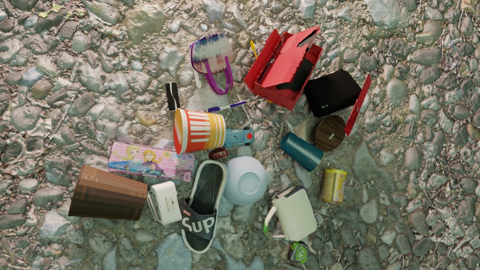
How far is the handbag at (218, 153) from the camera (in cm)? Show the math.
Edges: (208, 155), (228, 151)
Real size across the line of sight ≈ 5.6 cm
Size in the image = √((228 − 208)² + (155 − 151)²) = 20 px
Focal length ≈ 340 px
Distance = focal length × real size / size in the image = 340 × 5.6 / 20 = 95.2 cm
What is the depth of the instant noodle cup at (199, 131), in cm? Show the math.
Edges: (173, 131), (226, 131)
Real size across the line of sight ≈ 14.6 cm
Size in the image = 226 − 173 = 53 px
Distance = focal length × real size / size in the image = 340 × 14.6 / 53 = 93.7 cm
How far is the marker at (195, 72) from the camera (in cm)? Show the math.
Edges: (192, 42), (198, 88)
Real size across the line of sight ≈ 13.5 cm
Size in the image = √((198 − 192)² + (88 − 42)²) = 46 px
Distance = focal length × real size / size in the image = 340 × 13.5 / 46 = 99.8 cm
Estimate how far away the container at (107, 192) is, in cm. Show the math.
Edges: (74, 189), (142, 210)
Real size across the line of sight ≈ 18.6 cm
Size in the image = √((142 − 74)² + (210 − 189)²) = 71 px
Distance = focal length × real size / size in the image = 340 × 18.6 / 71 = 89.1 cm
